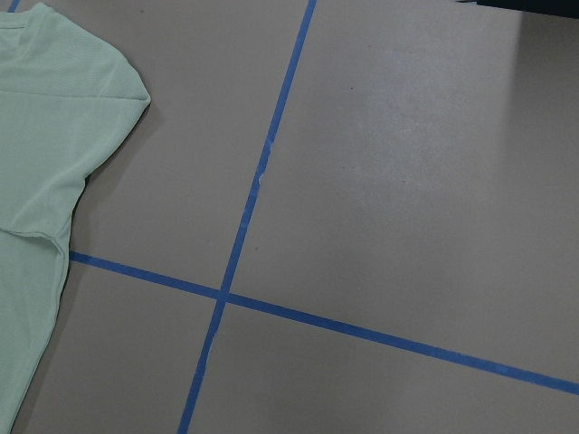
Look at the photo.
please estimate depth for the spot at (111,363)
The depth is 17.0 inches.
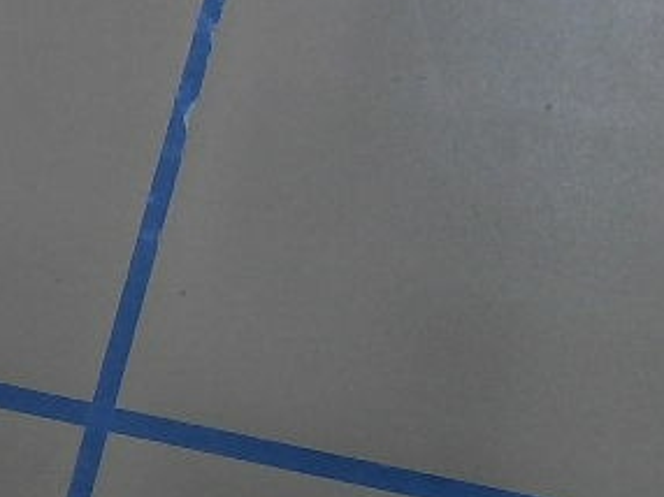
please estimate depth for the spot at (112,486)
The depth is 17.2 inches.
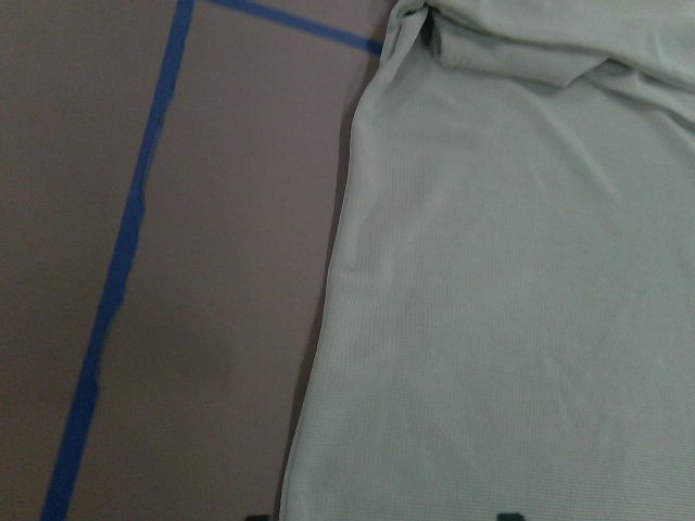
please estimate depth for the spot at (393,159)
The depth is 12.2 inches.
